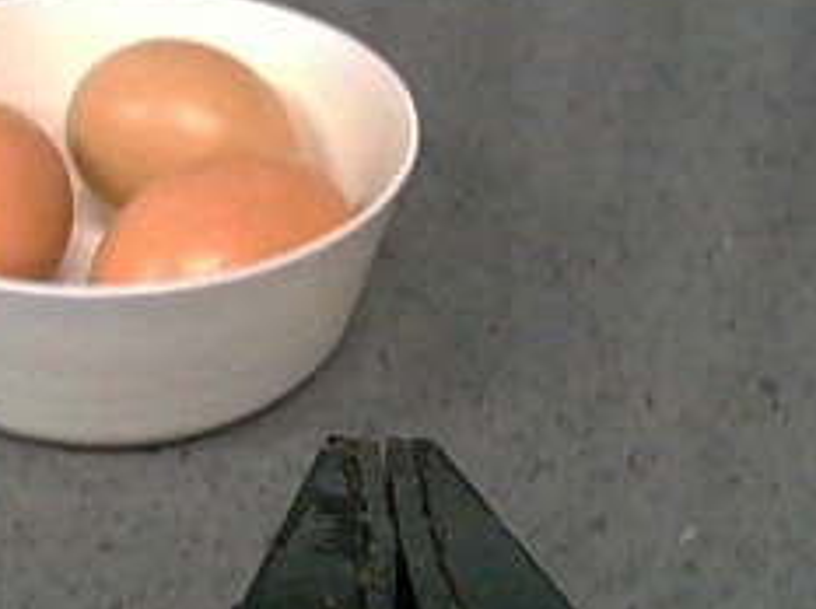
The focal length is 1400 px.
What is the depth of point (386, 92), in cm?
28.8
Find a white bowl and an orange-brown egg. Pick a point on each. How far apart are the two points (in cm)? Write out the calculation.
White bowl: at (64, 358), depth ≈ 23.7 cm
Orange-brown egg: at (166, 103), depth ≈ 29.2 cm
Gap across the image ≈ 4.8 cm
Depth gap = 29.2 - 23.7 = 5.5 cm
Total distance = √(gap across the image² + depth gap²) = √(4.8² + 5.5²) = 7.3 cm
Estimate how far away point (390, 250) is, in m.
0.321
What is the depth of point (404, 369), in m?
0.284
